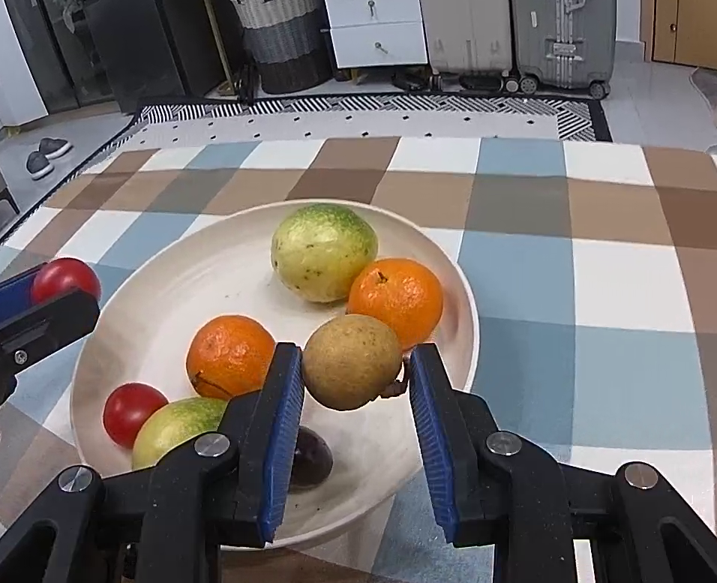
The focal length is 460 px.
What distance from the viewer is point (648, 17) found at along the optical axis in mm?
1356

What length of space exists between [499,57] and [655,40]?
82.1cm

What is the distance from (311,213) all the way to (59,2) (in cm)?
257.2

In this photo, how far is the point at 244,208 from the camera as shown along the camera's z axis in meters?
0.327

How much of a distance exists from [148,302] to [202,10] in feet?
6.319

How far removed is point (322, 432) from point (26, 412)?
0.187m

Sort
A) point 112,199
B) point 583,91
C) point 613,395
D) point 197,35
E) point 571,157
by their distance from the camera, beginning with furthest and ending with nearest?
point 197,35 > point 583,91 > point 112,199 > point 571,157 > point 613,395

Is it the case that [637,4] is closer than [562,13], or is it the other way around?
[562,13]

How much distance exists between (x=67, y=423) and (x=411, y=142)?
12.33 inches

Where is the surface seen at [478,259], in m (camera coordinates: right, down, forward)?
(0.066, -0.017, 0.248)

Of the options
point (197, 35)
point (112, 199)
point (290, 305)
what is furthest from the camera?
point (197, 35)

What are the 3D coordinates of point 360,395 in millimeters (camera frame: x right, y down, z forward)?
(1, 26, 114)

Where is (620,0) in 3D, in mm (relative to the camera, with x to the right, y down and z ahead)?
(1076, -1145, 1360)

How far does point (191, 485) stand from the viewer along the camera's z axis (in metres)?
0.070

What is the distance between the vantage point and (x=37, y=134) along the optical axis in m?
2.282

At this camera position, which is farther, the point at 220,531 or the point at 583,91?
the point at 583,91

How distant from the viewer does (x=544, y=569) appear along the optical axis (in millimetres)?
52

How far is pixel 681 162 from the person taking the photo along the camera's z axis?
0.274m

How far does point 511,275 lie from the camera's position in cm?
23.5

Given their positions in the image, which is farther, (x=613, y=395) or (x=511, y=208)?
(x=511, y=208)

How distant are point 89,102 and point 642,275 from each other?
275.5 centimetres

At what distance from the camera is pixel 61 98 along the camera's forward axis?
217.2 centimetres

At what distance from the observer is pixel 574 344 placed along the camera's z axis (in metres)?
0.197
